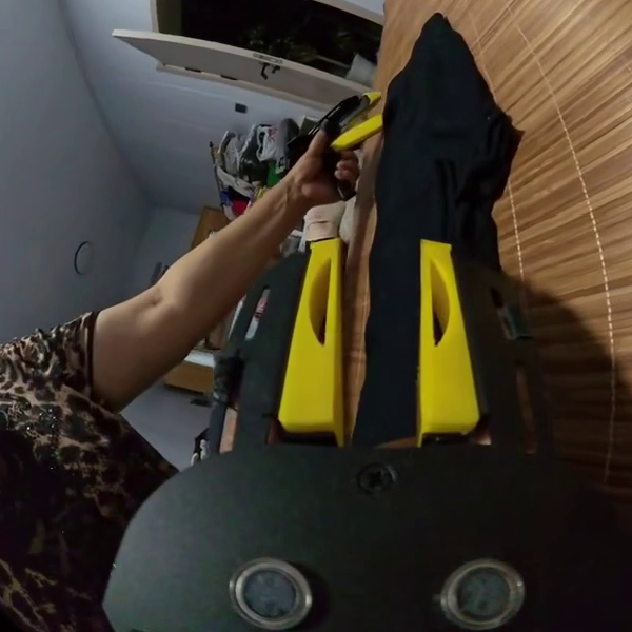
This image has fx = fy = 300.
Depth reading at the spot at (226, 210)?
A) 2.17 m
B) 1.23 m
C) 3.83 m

C)

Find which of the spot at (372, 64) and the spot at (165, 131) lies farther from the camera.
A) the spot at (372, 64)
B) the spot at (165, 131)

B)

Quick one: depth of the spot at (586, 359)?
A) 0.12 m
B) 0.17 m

A)

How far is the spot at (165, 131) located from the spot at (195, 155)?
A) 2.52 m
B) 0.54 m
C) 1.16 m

B)

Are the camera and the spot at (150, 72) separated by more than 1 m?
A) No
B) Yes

B)

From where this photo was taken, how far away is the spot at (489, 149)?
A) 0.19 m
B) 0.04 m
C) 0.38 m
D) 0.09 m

A)

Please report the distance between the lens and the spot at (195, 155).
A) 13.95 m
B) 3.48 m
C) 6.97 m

B)

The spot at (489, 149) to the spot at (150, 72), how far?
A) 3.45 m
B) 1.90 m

A)

